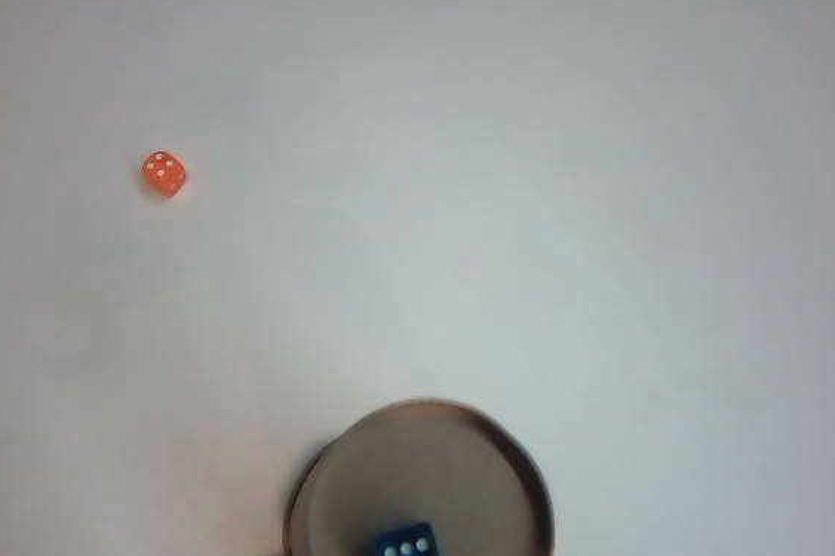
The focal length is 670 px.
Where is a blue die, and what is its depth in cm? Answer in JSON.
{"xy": [405, 553], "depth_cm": 13.3}
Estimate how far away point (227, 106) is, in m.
0.273
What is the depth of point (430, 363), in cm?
24.6
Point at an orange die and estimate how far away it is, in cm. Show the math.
Location: (163, 172)
Endpoints: (147, 156), (180, 188)
Span in the image = sqrt((180 - 147)^2 + (188 - 156)^2) = 46 px
Actual span ≈ 1.6 cm
Depth = focal length * actual span / span in the image = 670 * 1.6 / 46 = 23.3 cm
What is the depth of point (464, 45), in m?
0.291
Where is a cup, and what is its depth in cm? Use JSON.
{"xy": [484, 491], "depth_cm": 14.4}
